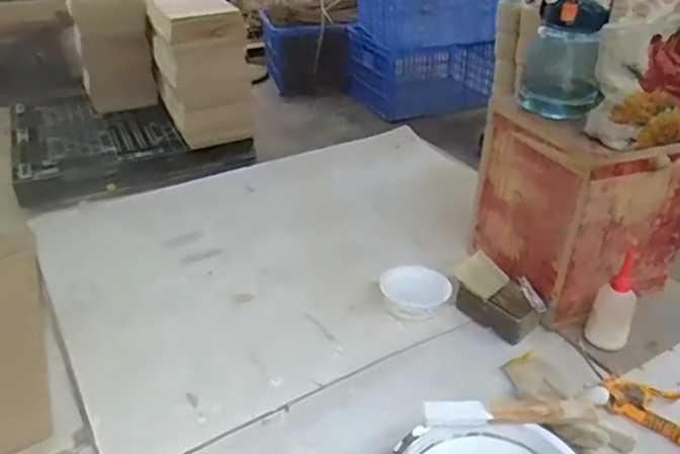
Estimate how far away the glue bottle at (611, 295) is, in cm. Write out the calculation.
Edges: (633, 244), (603, 350)
Physical span: about 16.8 cm
Apparent span = sqrt((633 - 603)^2 + (350 - 244)^2) = 110 px
Focal length: about 580 px
Depth = focal length * physical span / apparent span = 580 * 16.8 / 110 = 88.6 cm
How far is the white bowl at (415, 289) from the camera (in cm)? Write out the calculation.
Edges: (379, 288), (452, 288)
Physical span: about 12.1 cm
Apparent span = 452 - 379 = 73 px
Depth = focal length * physical span / apparent span = 580 * 12.1 / 73 = 96.1 cm
